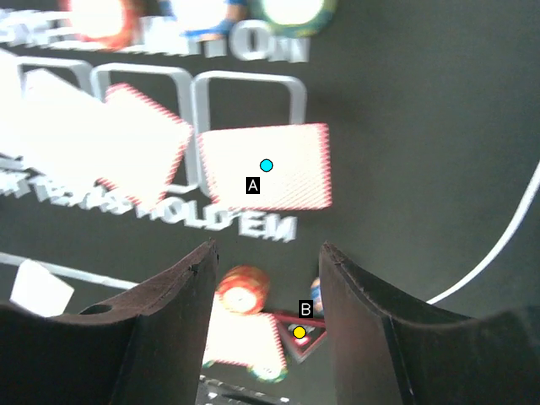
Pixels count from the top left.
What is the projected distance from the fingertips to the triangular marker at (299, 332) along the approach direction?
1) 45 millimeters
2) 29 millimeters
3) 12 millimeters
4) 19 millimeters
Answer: 2)
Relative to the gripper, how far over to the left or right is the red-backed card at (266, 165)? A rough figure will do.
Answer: Left 2 millimeters.
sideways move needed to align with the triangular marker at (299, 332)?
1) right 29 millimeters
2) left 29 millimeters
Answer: 1)
